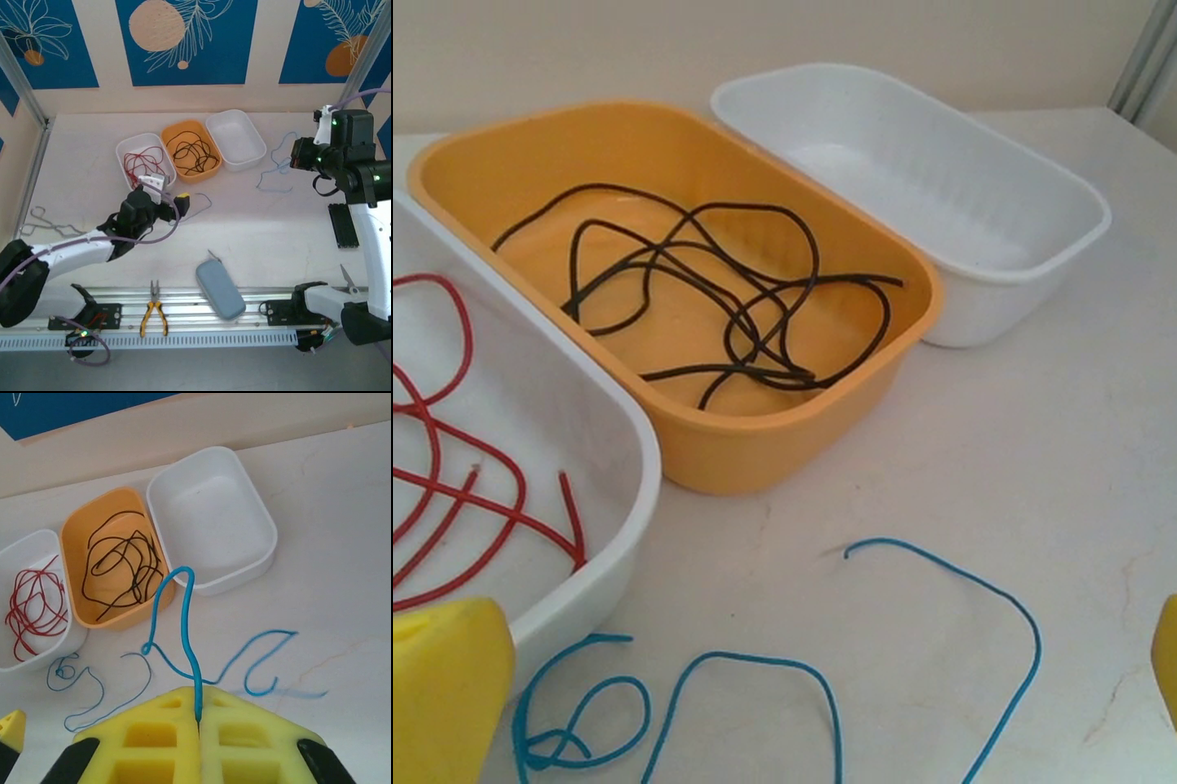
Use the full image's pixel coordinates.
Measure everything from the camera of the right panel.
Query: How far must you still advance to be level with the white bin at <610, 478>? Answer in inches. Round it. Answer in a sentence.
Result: The approach-axis offset between the TCP and the white bin at <610, 478> is 5 in.
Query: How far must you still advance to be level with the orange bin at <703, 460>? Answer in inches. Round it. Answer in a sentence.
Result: The approach-axis offset between the TCP and the orange bin at <703, 460> is 6 in.
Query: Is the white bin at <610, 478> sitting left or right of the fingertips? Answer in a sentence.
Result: Aligning the TCP with the white bin at <610, 478> requires a shift to the left.
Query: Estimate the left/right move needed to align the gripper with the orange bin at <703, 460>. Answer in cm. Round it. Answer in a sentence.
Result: Centering the tool tip on the orange bin at <703, 460> calls for a sideways translation of 5 cm left.
